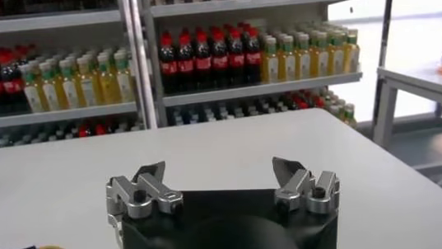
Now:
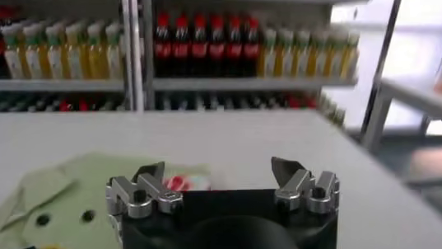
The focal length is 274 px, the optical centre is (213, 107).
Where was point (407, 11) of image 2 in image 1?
[401, 1]
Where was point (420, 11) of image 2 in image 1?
[415, 0]
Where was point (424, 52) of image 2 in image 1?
[425, 39]
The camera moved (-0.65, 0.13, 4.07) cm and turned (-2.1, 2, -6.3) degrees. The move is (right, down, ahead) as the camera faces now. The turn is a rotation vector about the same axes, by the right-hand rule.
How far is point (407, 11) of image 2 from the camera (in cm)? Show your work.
Match in image 1: (401, 1)
Lens distortion: small
Without the rotation = (401, 1) rotated by (2.1, -2, 6.3) degrees = (400, 13)
Disparity in x = 400 - 407 = -7 px, too small to triangulate
Estimated depth ≈ 175.1 cm
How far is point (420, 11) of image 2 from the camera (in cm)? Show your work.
Match in image 1: (415, 0)
Lens distortion: small
Without the rotation = (415, 0) rotated by (2.1, -2, 6.3) degrees = (414, 13)
Disparity in x = 414 - 420 = -6 px, too small to triangulate
Estimated depth ≈ 176.6 cm
